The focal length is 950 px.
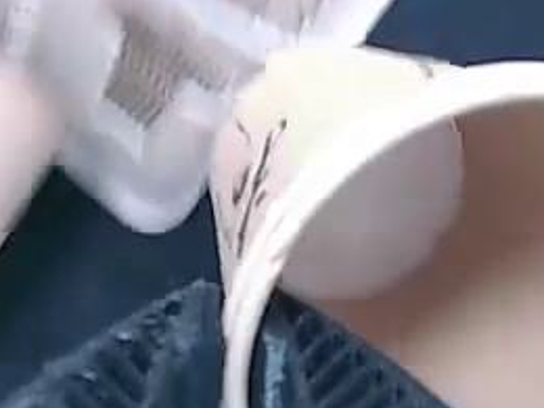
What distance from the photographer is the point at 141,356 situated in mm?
113

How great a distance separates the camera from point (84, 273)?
363 mm

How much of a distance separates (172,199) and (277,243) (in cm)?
25.6

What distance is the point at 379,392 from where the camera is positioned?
0.109 meters

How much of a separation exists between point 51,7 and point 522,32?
0.261m

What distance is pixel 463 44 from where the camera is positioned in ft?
1.482

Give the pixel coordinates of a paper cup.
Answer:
(532, 289)

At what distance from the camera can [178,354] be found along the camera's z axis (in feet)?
0.377

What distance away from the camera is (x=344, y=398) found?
109mm

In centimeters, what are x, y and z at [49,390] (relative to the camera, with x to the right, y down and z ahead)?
(-2.4, 2.0, 10.6)

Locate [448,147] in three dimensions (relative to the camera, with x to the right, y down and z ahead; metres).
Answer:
(0.038, -0.012, 0.204)

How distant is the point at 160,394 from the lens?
10.8cm

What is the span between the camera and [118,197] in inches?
14.72
